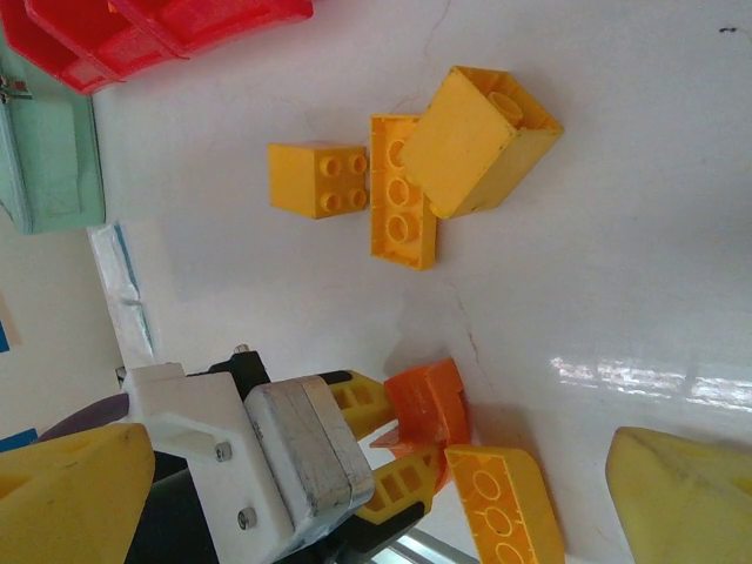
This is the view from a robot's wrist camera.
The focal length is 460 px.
Input: I'm curious how wide the yellow cube at (484, 132) is. Roughly is fine. Say it as you would aloud.
Output: two inches
Input: Quick one: depth of the yellow brick at (403, 220)? Roughly is fine. Say it as you would aloud.
Output: eight inches
Input: Tell me the distance between the camera and the yellow cube at (484, 132). Roughly is fine. Say it as you would aloud.
Output: six inches
